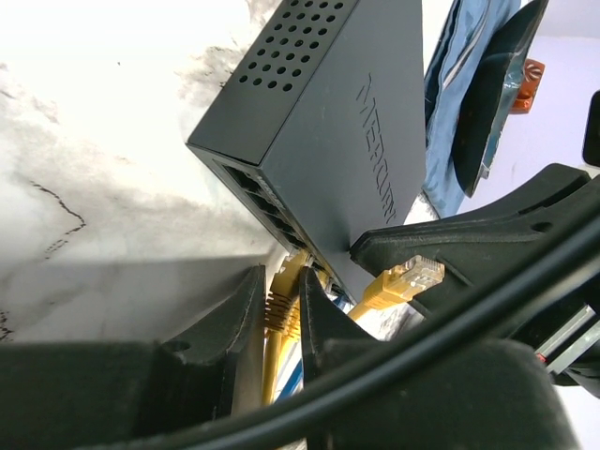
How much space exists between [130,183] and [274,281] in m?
0.067

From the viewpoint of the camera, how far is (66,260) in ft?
0.262

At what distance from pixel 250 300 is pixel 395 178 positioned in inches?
4.20

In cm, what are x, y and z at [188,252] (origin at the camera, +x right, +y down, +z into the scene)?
(-3.5, 0.7, 11.2)

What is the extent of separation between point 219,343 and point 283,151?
0.048 meters

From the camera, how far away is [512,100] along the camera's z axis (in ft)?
1.578

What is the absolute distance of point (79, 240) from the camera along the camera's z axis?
0.266 feet

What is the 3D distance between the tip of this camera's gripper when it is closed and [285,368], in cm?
8.4

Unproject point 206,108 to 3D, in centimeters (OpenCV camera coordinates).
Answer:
(-2.6, -3.3, 9.9)

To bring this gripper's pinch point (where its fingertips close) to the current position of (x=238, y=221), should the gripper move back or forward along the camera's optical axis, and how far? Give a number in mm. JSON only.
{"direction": "back", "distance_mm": 21}

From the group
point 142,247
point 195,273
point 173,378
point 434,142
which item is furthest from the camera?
point 434,142

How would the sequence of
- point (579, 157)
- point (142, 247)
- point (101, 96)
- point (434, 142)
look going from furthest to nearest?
point (579, 157) > point (434, 142) > point (142, 247) > point (101, 96)

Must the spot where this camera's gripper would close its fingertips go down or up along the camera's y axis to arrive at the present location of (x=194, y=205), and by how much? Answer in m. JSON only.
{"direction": "up", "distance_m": 0.026}

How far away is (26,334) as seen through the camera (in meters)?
0.078

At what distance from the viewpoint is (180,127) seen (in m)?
0.094

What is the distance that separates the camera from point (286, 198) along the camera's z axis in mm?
101

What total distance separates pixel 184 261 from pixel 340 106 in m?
0.067

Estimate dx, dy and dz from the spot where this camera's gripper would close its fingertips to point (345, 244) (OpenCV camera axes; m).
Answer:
(0.024, -0.013, 0.004)

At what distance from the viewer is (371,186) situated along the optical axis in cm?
15.5

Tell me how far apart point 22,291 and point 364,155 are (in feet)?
0.359

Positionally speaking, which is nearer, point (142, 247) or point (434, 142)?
point (142, 247)

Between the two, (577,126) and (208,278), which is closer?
(208,278)

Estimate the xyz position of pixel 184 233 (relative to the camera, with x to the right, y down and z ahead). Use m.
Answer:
(-0.035, 0.001, 0.108)

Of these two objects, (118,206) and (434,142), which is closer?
(118,206)

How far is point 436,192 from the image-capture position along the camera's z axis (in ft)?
1.182

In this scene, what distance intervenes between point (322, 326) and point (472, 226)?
0.107 metres

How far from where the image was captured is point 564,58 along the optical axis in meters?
0.683
